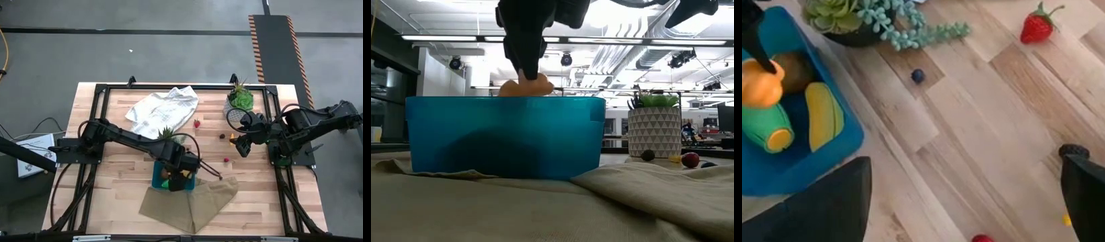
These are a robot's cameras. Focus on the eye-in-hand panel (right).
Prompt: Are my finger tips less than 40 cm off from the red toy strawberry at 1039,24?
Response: Yes

